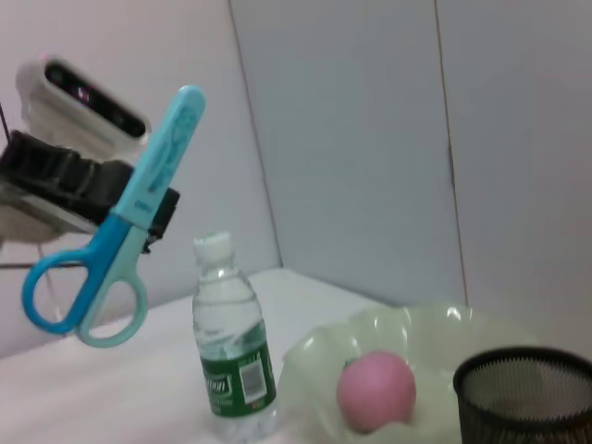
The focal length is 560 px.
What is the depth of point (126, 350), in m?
0.715
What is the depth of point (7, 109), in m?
0.743
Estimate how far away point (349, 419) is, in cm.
45.9
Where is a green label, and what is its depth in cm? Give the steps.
Location: (241, 384)
Edge pixels: (208, 388), (272, 375)
Size in pixels = sqrt((272 - 208)^2 + (388 - 375)^2) = 65 px
Physical size ≈ 5.5 cm
Depth = focal length * physical size / size in pixels = 560 * 5.5 / 65 = 47.4 cm
